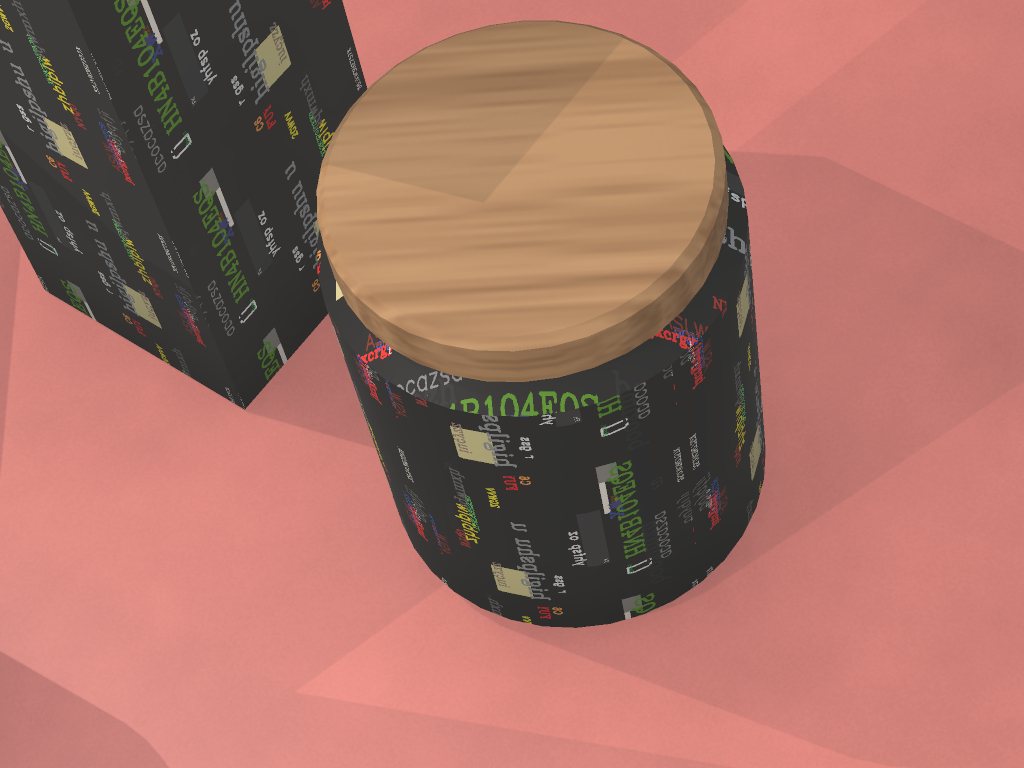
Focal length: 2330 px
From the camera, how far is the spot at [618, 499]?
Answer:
48.8 cm.
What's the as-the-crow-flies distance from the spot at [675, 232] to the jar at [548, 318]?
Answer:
3.1 cm.
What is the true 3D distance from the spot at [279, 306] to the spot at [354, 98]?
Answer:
5.5 cm.
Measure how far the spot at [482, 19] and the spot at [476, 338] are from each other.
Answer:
22.0 cm.
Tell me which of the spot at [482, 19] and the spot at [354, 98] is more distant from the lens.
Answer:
The spot at [482, 19].
